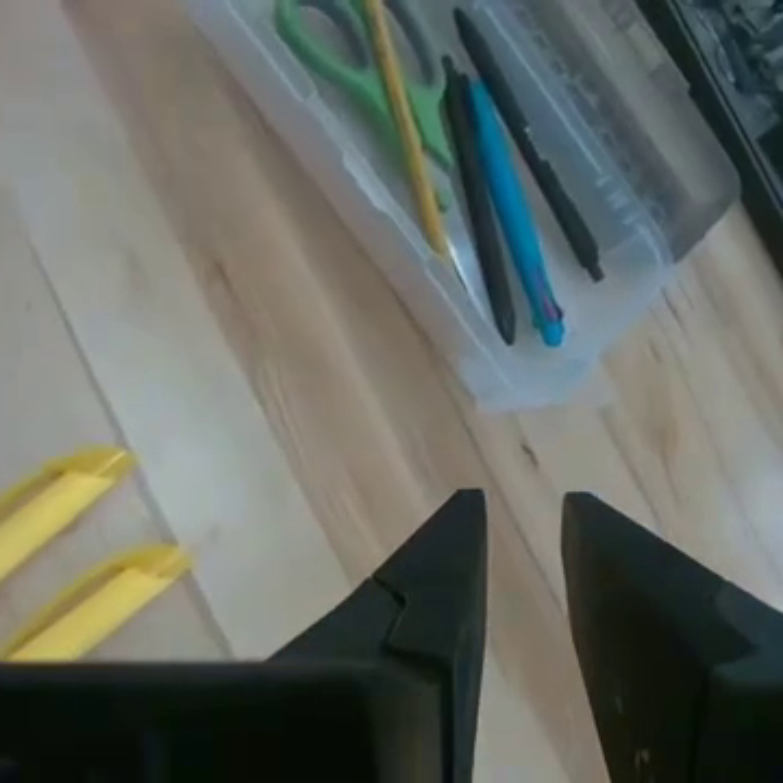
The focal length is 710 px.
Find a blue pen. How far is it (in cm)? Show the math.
Pixel: (503, 181)
Edge pixels: (470, 82), (557, 344)
Size in pixels = √((557 − 470)² + (344 − 82)²) = 276 px
Physical size ≈ 13.2 cm
Depth = focal length × physical size ÷ size in pixels = 710 × 13.2 ÷ 276 = 34.0 cm
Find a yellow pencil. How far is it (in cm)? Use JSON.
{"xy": [386, 57], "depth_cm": 29.9}
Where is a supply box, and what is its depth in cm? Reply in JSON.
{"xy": [623, 138], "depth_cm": 42.5}
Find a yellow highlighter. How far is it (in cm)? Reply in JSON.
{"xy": [112, 594], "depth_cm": 18.6}
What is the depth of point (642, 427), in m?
0.36
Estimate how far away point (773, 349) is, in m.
0.46
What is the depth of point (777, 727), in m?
0.05
